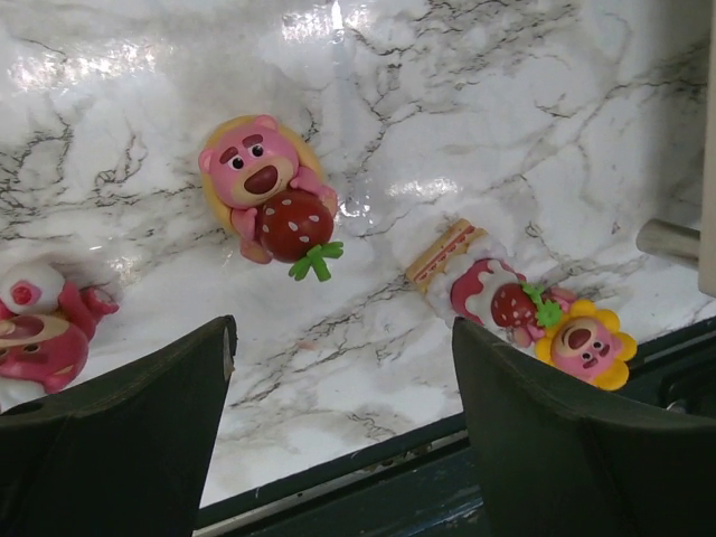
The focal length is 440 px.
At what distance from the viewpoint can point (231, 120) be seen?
7.50 inches

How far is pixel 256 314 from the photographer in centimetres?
23.4

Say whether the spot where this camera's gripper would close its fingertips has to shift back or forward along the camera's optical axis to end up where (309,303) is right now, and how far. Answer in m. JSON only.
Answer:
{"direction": "forward", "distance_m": 0.093}

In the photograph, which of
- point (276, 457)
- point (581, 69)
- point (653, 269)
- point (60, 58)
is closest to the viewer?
point (60, 58)

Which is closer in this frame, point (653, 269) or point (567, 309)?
point (567, 309)

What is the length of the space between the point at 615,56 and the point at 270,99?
19.9 centimetres

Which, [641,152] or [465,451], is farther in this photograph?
[465,451]

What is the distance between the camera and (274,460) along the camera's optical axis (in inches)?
10.77

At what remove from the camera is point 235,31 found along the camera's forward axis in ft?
0.60

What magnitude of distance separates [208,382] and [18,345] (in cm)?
8.9

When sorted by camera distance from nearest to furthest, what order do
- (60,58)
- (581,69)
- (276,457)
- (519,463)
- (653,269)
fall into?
(519,463) → (60,58) → (581,69) → (276,457) → (653,269)

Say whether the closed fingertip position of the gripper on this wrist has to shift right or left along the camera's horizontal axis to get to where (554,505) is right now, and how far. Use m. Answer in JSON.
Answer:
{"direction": "right", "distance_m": 0.039}

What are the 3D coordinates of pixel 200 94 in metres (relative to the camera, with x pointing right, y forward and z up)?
(-0.070, 0.189, 0.078)

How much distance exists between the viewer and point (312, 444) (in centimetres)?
27.9

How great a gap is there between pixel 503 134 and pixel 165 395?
218mm

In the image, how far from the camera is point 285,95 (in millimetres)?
200

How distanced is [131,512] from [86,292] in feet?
0.47

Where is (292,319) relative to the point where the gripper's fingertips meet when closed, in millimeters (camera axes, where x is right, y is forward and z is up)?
(-31, 93, -6)

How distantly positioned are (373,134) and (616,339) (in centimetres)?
18.9

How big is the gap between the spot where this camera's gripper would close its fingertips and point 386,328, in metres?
0.12

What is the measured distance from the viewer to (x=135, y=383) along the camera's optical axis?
9.0cm

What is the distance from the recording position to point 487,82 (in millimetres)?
229

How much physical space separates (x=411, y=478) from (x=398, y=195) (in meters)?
0.21

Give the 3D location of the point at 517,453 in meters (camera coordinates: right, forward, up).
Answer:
(0.033, 0.091, -0.038)

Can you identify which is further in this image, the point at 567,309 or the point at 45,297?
the point at 567,309

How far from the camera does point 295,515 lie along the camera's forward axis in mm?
297

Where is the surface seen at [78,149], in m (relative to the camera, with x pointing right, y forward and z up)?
(-0.118, 0.182, 0.052)
